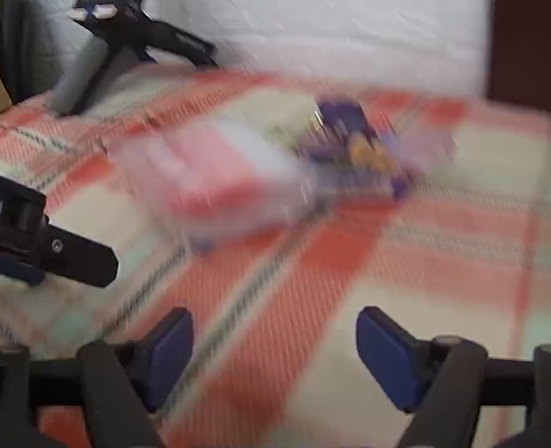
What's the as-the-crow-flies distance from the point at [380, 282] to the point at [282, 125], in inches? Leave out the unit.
7.7
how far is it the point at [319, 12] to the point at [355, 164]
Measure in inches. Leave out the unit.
10.7
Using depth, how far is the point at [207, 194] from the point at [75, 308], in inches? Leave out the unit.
3.5
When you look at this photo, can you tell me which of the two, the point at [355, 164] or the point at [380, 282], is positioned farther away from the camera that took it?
point at [355, 164]
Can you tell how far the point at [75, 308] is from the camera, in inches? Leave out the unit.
8.6
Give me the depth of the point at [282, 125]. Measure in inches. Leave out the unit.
14.8
